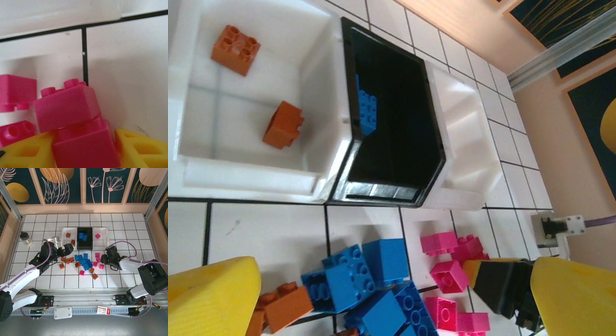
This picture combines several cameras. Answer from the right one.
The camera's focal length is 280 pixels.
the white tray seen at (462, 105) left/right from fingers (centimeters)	right: 11
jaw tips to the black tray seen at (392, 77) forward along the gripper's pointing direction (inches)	12
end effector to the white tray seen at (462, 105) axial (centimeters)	35
